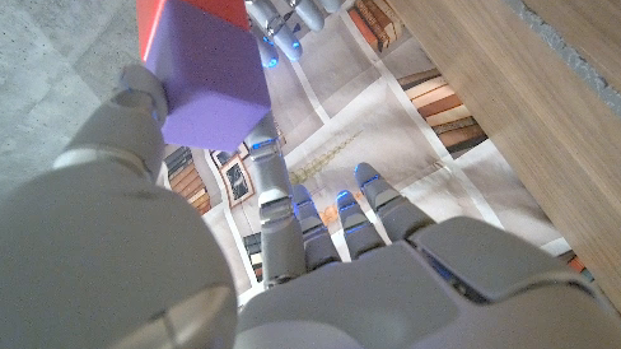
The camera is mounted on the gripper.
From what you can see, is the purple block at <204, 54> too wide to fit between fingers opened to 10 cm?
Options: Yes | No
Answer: No
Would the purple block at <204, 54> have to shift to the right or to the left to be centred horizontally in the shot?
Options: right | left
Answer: right
